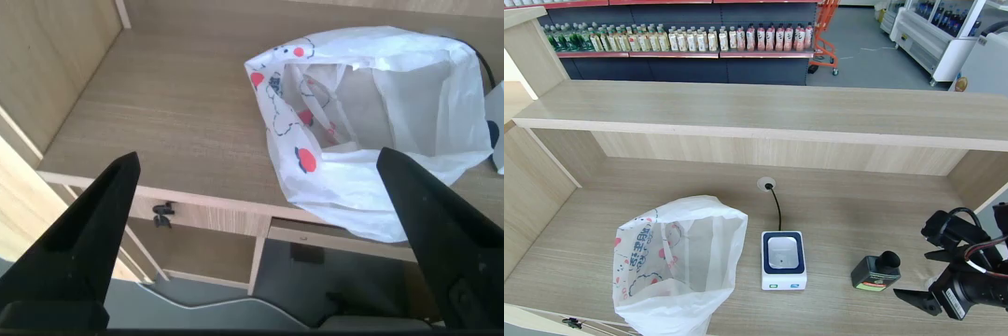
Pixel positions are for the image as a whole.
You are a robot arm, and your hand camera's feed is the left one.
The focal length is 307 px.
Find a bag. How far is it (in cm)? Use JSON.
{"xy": [368, 121], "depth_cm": 45.0}
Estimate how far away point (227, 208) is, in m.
0.399
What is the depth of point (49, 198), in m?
0.499
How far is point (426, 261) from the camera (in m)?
0.097
